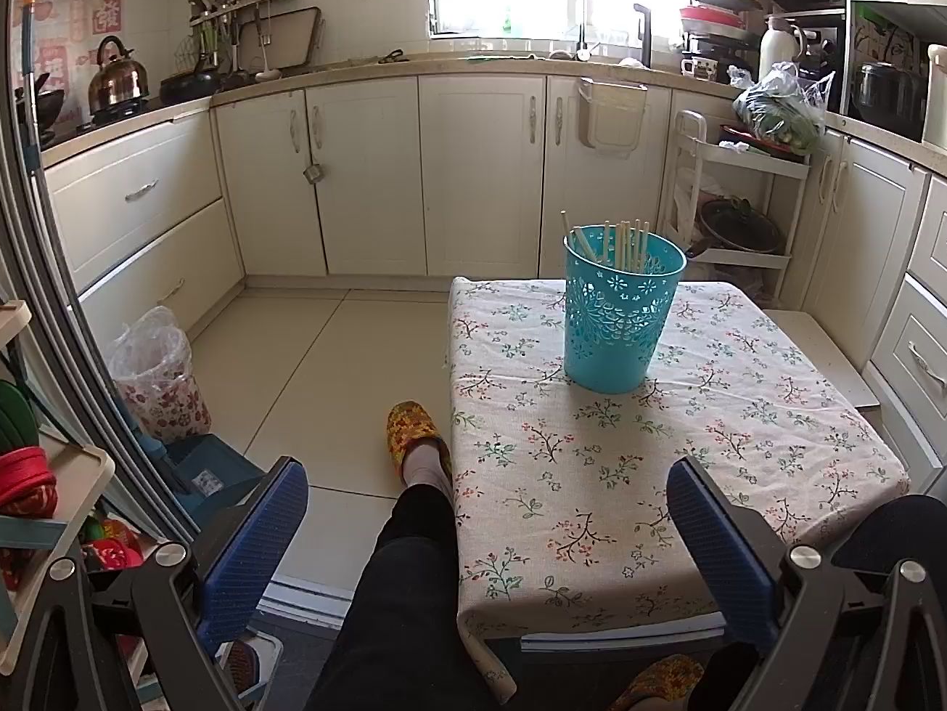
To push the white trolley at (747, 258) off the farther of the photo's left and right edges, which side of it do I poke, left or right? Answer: right
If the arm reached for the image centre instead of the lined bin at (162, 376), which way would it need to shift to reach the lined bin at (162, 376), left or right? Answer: left
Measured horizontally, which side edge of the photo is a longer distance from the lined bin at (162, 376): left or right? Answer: right
